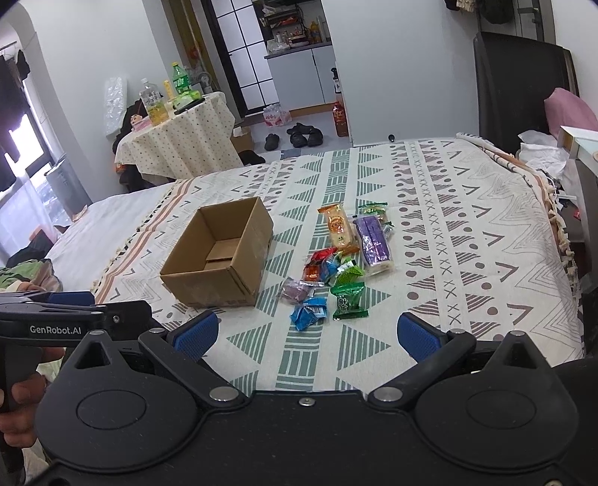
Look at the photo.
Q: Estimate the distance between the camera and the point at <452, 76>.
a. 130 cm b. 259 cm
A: a
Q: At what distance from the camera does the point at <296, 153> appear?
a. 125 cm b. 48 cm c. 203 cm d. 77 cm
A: c
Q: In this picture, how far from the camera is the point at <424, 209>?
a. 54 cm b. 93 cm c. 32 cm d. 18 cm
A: a
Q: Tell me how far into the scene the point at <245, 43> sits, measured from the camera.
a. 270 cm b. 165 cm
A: a
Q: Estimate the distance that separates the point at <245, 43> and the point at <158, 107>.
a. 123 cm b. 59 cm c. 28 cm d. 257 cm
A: d
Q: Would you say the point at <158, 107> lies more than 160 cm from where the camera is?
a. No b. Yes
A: a
